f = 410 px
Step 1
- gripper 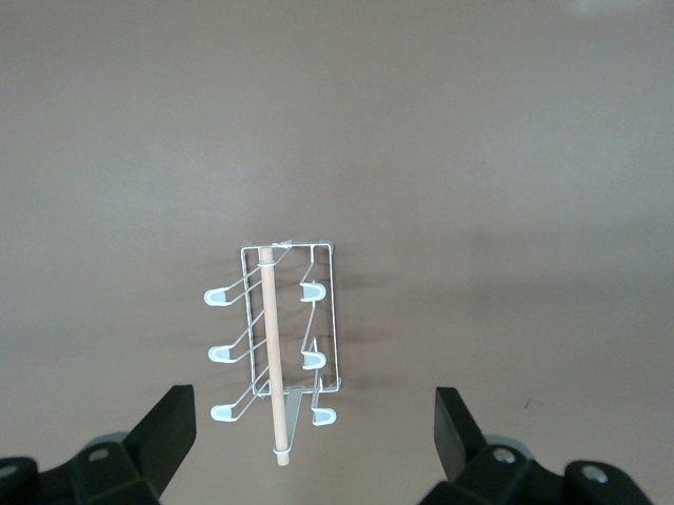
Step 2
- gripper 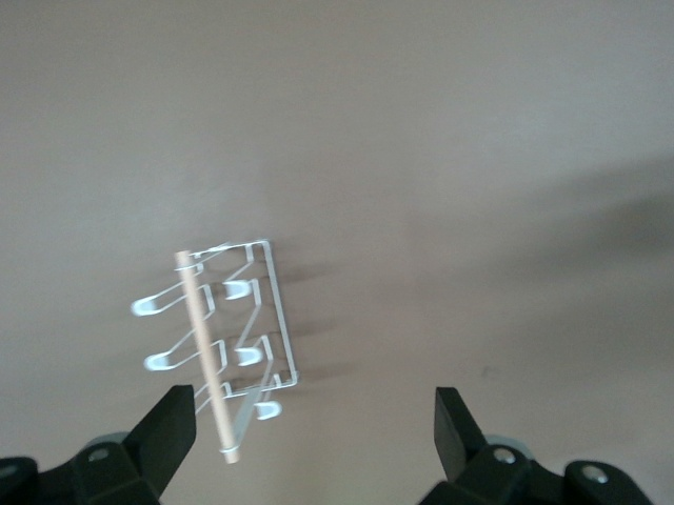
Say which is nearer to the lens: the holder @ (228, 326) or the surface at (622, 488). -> The surface at (622, 488).
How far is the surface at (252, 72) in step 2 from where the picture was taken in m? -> 0.577 m.
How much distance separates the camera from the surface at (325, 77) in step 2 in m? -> 0.581 m.
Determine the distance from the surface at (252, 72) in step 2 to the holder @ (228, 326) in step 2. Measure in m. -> 0.375 m.
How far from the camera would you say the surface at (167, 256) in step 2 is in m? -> 0.608 m.
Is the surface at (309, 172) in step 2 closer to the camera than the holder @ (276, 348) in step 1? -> No.
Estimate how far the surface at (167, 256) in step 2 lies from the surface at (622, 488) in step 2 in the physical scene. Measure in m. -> 0.610 m.
